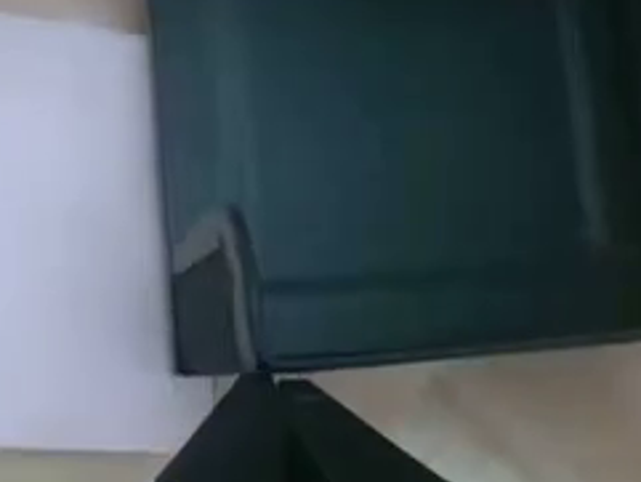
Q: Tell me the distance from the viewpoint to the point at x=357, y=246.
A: The camera is 17.2 centimetres from the point at x=357, y=246.
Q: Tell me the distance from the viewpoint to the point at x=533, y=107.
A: The camera is 18.7 centimetres from the point at x=533, y=107.
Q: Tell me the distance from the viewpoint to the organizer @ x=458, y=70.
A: The camera is 18.3 centimetres from the organizer @ x=458, y=70.
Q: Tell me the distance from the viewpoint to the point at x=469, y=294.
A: The camera is 17.8 centimetres from the point at x=469, y=294.
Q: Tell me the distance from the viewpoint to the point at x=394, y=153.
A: The camera is 17.6 centimetres from the point at x=394, y=153.
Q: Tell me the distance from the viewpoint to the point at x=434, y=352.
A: The camera is 16.8 centimetres from the point at x=434, y=352.
